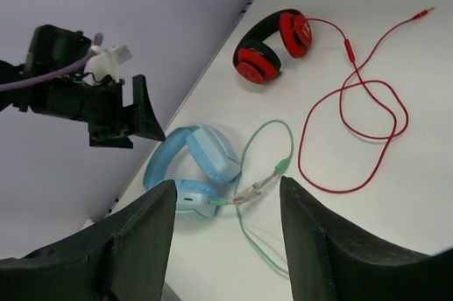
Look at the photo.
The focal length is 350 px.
### To push the light blue over-ear headphones toward the ear cup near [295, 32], should I put my hand on the left or right side of the light blue over-ear headphones, as seen from the camera?
[A] right
[B] left
[B]

### If I poke the ear cup on its left side, will it slide toward the centre of the photo?
[A] yes
[B] no
[B]

### With image rows numbered from the top starting at zero, is the row number of the ear cup larger than that of the light blue over-ear headphones?
[A] yes
[B] no
[B]

